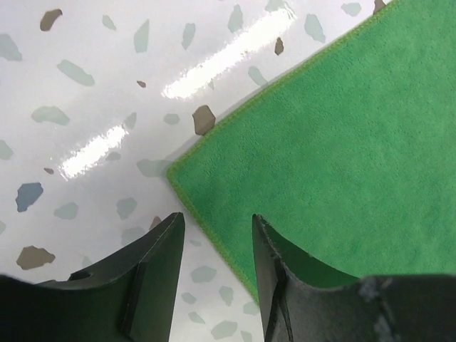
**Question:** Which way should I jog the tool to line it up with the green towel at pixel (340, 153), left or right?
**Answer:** right

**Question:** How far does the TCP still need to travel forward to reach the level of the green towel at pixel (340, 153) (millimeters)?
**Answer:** 62 mm

